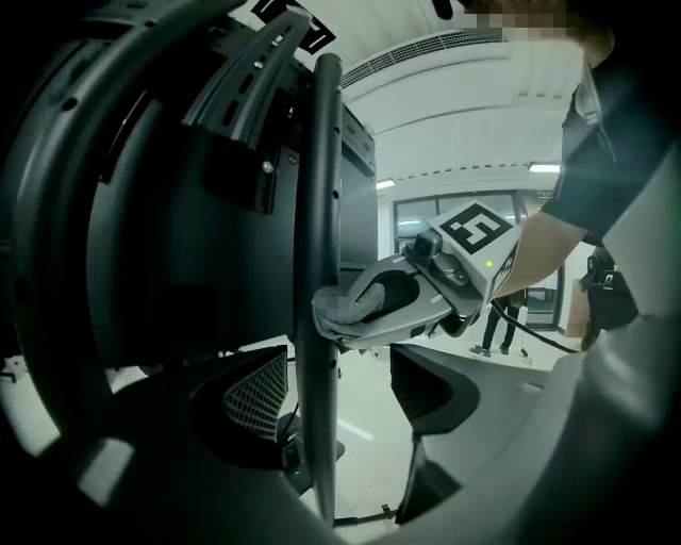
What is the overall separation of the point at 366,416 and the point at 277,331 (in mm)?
1486

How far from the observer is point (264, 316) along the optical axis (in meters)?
0.206

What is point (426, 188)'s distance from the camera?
2.980 meters

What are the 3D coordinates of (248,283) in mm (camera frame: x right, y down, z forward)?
(-116, 19, 189)

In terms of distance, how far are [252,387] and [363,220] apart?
50.1 cm

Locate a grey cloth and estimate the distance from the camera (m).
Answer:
(334,312), 0.121 m

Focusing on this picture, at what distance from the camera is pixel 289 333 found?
0.238 meters

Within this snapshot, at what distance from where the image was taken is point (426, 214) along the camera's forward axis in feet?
10.531

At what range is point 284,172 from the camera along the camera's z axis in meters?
0.222

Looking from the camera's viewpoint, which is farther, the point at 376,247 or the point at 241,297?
the point at 376,247

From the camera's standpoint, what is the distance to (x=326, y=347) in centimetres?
15.1

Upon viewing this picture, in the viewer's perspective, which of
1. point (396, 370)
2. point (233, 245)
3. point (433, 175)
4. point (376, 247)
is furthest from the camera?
point (433, 175)

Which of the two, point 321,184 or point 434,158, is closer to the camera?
point 321,184

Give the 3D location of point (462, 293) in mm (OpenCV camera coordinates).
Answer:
(110, 22, 123)

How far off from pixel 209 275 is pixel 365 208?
474 mm

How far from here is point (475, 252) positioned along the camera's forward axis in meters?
0.109

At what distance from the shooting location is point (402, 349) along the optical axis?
0.076m

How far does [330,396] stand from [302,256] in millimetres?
157
